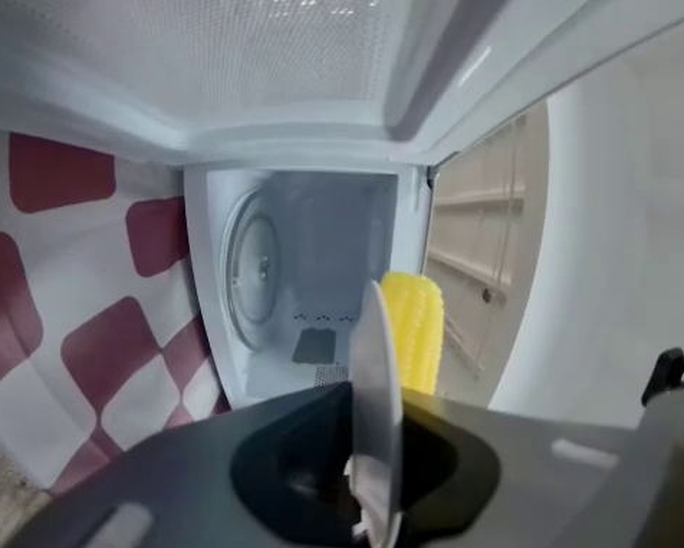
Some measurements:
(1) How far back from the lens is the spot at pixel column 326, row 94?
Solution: 3.6in
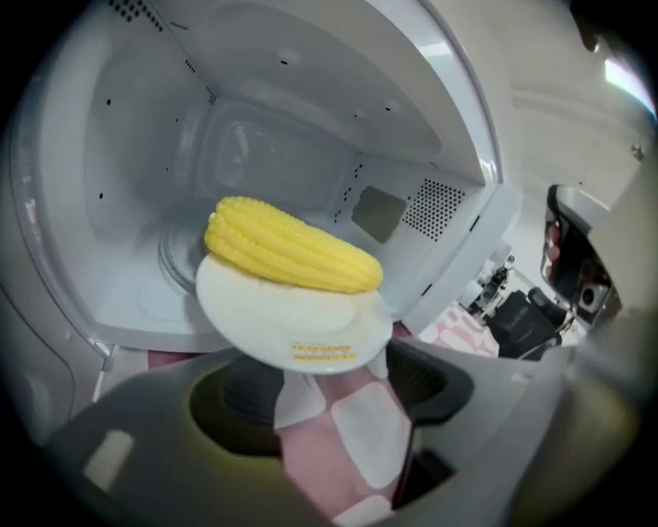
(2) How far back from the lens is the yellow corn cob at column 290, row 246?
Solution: 3.6in
